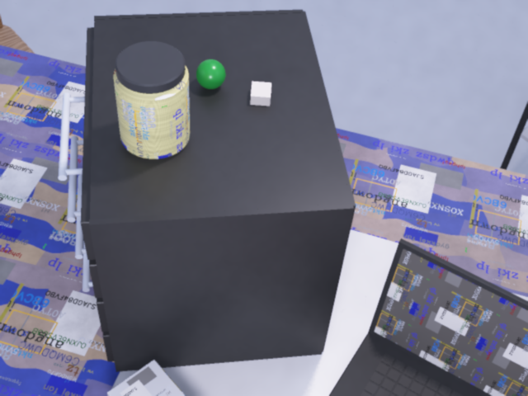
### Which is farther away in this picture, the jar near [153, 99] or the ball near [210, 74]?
the ball

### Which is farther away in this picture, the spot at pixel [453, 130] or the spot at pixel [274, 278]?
the spot at pixel [453, 130]

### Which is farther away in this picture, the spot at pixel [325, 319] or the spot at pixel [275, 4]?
the spot at pixel [275, 4]

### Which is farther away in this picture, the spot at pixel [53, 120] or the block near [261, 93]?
the spot at pixel [53, 120]

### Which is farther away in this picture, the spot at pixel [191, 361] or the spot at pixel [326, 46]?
the spot at pixel [326, 46]

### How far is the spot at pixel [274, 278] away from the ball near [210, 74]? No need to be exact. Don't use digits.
twenty-eight centimetres

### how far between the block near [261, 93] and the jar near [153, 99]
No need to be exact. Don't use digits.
twenty centimetres

